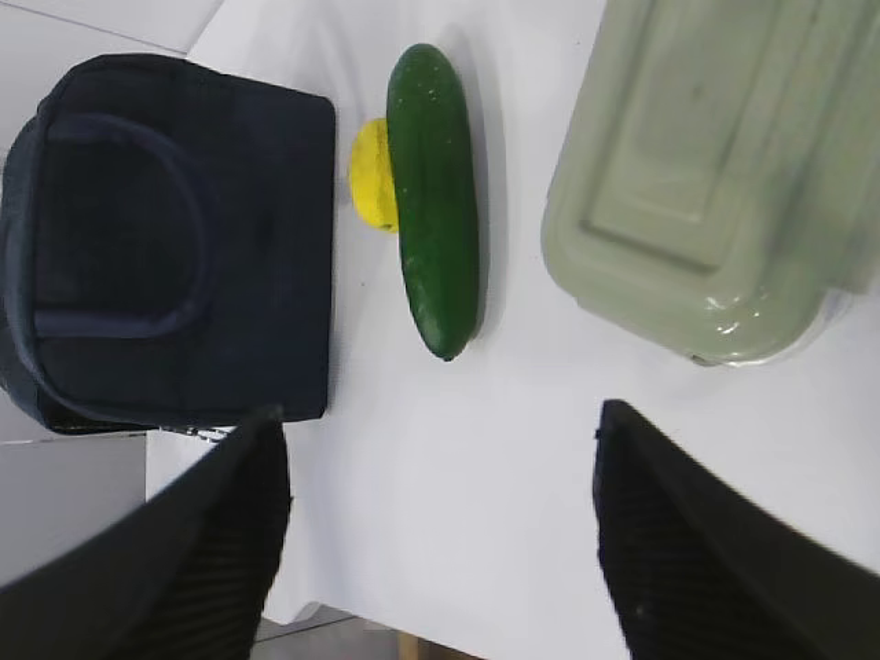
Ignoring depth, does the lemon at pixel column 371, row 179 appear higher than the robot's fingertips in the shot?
Yes.
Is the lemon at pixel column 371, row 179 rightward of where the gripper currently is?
No.
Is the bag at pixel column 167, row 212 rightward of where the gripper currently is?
No.
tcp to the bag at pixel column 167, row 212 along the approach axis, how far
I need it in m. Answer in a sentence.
Along where the gripper points, the separation between its tips and the bag at pixel column 167, row 212 is 0.289 m.
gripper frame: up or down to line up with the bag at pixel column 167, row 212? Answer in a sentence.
In the gripper's own frame, the vertical direction toward the bag at pixel column 167, row 212 is down.
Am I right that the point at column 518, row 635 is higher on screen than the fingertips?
No.
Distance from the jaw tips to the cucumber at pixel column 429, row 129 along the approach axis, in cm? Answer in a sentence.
The approach-axis offset between the TCP and the cucumber at pixel column 429, row 129 is 25.3 cm.
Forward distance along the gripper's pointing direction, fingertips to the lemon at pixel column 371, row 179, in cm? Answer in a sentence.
Ignoring sideways offset, the lemon at pixel column 371, row 179 is ahead of the fingertips along the approach axis by 27.2 cm.
